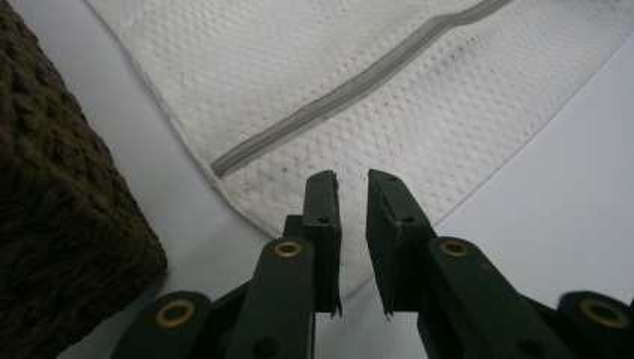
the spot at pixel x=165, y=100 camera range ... 0.159 meters.
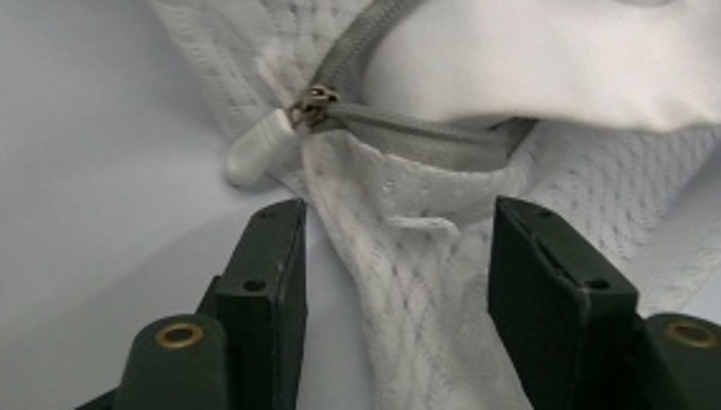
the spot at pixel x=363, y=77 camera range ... 0.100 meters.
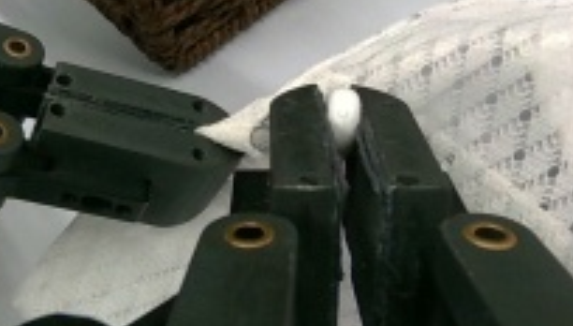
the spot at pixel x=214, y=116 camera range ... 0.120 meters.
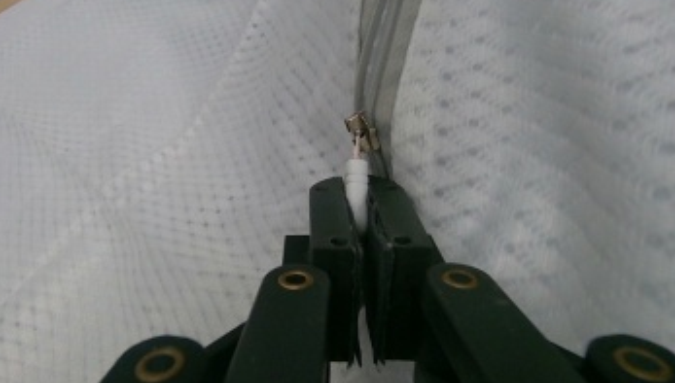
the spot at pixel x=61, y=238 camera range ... 0.168 meters.
